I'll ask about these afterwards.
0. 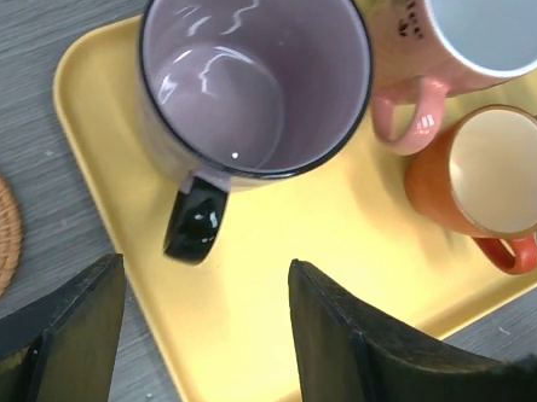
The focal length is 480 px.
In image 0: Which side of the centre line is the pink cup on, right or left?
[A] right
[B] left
[A] right
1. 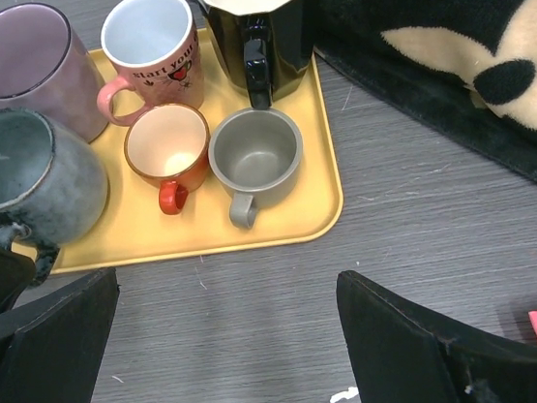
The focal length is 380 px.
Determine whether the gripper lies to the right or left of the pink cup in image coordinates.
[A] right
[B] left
[A] right
